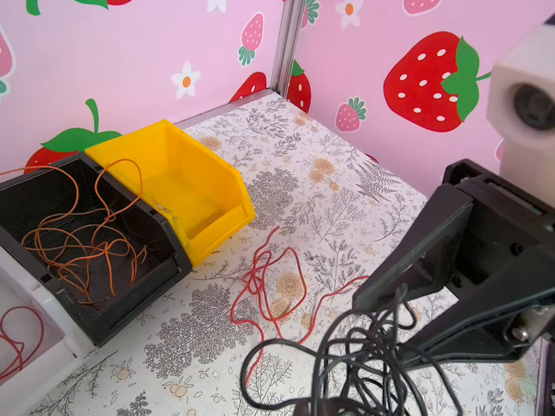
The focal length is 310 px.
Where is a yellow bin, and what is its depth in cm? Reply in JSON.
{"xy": [181, 180], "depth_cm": 49.2}
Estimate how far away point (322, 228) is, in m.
0.526
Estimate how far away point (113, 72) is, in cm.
46.1
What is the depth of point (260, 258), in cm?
45.4
